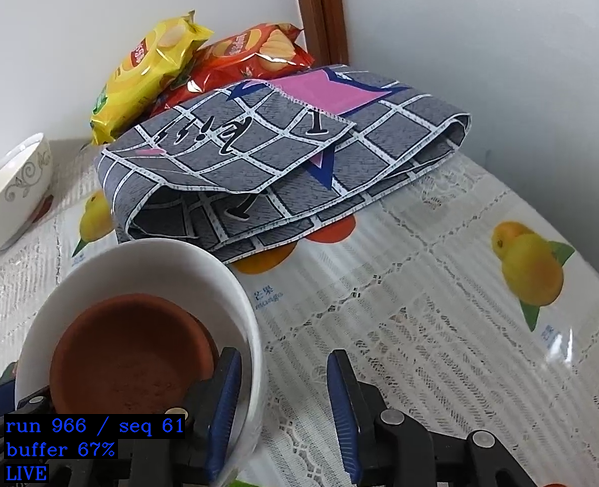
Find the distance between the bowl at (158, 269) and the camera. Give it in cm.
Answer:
13.2
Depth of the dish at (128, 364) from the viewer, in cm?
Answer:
11.4
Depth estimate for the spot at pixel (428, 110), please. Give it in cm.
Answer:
19.5
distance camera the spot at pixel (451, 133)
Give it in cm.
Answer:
19.8
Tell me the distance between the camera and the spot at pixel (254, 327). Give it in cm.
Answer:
9.5
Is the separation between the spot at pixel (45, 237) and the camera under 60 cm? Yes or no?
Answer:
Yes.
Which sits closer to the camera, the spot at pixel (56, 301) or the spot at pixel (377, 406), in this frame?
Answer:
spot at pixel (377, 406)
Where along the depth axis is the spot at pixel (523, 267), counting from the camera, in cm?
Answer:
16.0
